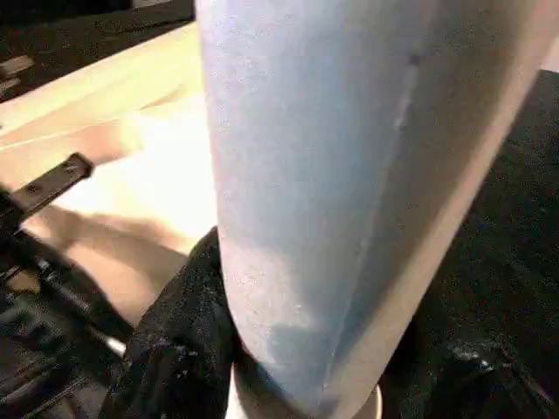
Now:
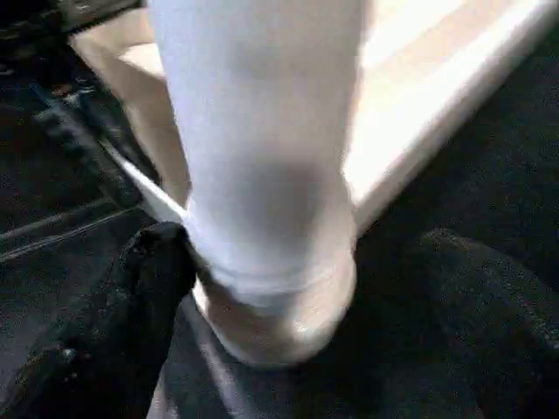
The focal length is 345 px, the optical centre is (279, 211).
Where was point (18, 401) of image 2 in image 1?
on the gripper
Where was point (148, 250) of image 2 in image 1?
on the gripper
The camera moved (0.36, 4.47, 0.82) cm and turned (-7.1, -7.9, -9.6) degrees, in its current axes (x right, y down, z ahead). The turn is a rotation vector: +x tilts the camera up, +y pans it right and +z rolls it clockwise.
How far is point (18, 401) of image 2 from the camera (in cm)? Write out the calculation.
Same point in image 1: it moves with the camera, so can't triangulate
Depth ≈ 5.2 cm
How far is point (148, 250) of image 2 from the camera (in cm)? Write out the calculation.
Same point in image 1: it moves with the camera, so can't triangulate
Depth ≈ 8.1 cm
